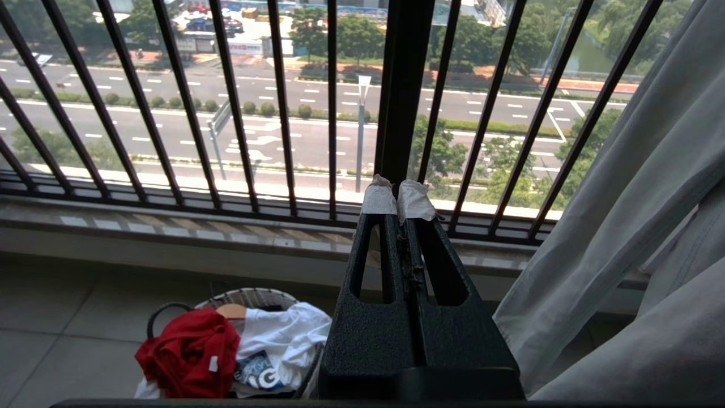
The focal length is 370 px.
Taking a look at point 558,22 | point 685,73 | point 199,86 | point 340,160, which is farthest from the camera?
point 340,160

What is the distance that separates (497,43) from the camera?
802 millimetres

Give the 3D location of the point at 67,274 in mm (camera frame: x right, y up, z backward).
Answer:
(-1095, -254, -1360)

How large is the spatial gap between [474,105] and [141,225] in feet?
3.57

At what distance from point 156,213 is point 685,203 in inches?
52.26

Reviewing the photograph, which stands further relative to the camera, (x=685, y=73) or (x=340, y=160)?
(x=340, y=160)

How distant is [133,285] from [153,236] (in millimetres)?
290

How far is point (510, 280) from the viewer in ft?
3.79

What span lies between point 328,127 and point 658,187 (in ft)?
2.36

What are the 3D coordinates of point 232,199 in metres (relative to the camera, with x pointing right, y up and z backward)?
(-0.429, 0.020, -1.208)

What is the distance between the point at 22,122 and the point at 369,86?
1002 mm

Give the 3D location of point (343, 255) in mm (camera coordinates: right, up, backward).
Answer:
(-62, -152, -1141)

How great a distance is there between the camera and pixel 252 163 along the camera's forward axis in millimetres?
1109

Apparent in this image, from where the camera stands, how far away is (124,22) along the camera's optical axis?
2.754ft

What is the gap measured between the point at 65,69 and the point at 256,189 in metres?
0.57

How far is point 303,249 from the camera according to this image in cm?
115.6

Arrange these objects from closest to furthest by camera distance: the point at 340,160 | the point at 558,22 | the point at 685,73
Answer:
1. the point at 685,73
2. the point at 558,22
3. the point at 340,160

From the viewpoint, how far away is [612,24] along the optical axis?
29.63 inches

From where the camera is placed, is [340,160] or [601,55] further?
[340,160]

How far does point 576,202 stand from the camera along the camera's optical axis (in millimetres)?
613

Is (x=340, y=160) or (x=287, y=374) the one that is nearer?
(x=287, y=374)

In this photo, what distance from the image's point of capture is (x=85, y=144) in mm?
1115

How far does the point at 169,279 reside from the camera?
1360mm
